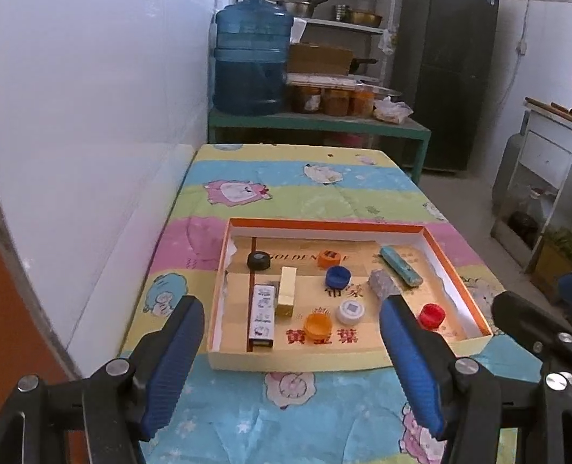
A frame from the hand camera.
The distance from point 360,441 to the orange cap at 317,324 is 5 inches.
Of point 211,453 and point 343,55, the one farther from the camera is point 343,55.
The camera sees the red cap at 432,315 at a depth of 14 inches.
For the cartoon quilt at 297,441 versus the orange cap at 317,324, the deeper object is the orange cap.
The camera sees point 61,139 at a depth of 8 inches.
